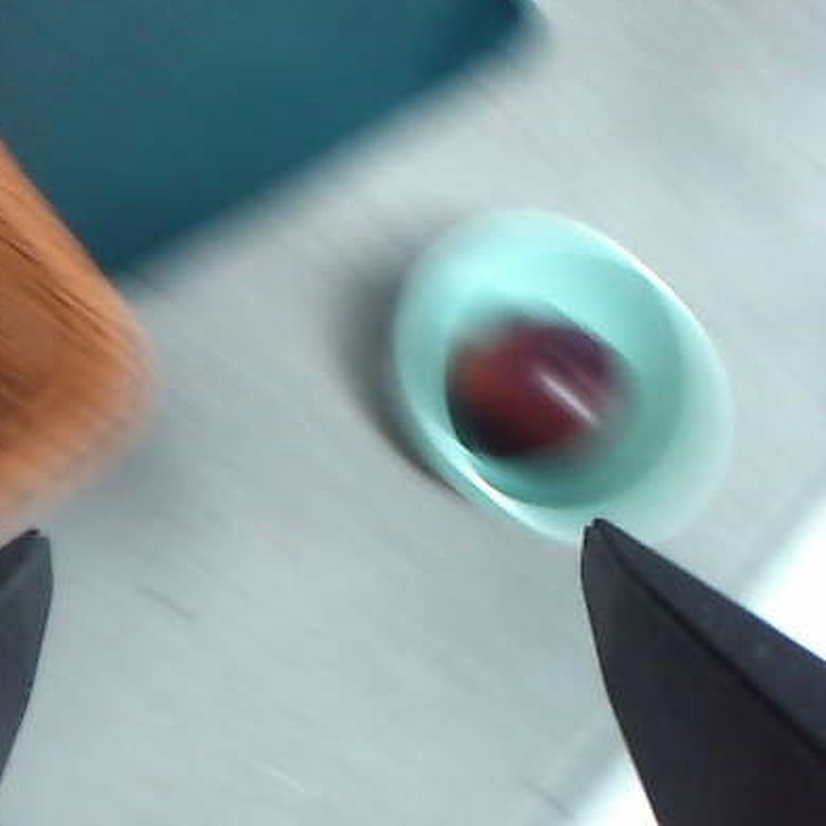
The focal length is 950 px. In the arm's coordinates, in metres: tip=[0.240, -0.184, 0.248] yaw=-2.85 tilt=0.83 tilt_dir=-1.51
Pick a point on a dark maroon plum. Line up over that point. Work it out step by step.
Dark maroon plum: at (530, 389)
Spot straight below the gripper: (163, 694)
Offset right in the image ≈ 0.121 m
Offset up in the image ≈ 0.101 m
Image right, in the arm's axes = (cos(yaw), sin(yaw)) = (cos(-2.85), sin(-2.85)) = (-0.958, -0.287)
Image up, in the arm's axes = (-sin(yaw), cos(yaw)) = (0.287, -0.958)
Move = offset right × image right + offset up × image up = 0.121 × (-0.958, -0.287) + 0.101 × (0.287, -0.958) = (-0.087, -0.131) m
Goal = tip + move = (0.240, -0.184) + (-0.087, -0.131) = (0.153, -0.315) m
Length of the move = √((-0.087)² + (-0.131)²) = 0.157 m
Lined up to begin with (within 0.02 m)? 0.157 ≥ 0.02, so no
